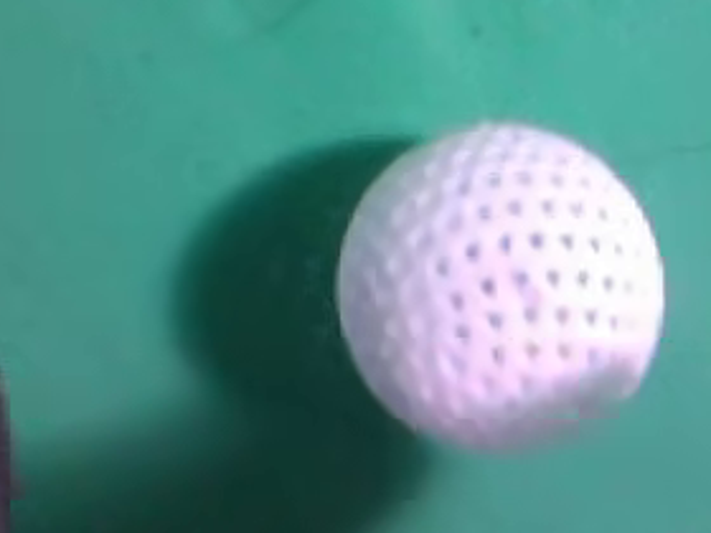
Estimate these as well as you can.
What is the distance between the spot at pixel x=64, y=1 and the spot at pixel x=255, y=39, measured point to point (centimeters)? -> Roughly 2.8 centimeters
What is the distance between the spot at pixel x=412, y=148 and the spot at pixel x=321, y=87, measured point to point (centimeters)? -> Roughly 1.6 centimeters
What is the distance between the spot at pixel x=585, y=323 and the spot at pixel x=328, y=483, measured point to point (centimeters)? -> Roughly 6.0 centimeters
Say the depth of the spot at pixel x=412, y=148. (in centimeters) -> Roughly 17.8 centimeters
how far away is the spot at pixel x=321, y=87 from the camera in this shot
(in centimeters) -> Roughly 17.7 centimeters
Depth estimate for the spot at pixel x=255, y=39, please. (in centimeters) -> Roughly 17.7 centimeters
